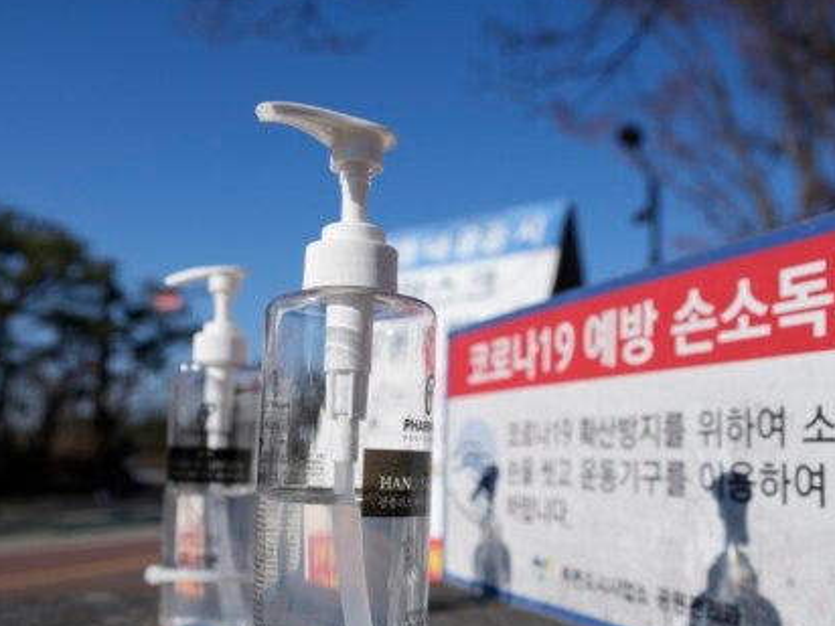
Input: Before I do anything, I need to know how wide the pump nozzle at x=355, y=177 is.
Output: Approximately 4.0 centimetres.
Input: What would a ruler say the pump nozzle at x=355, y=177 is, lengthwise?
Output: Approximately 6.8 centimetres.
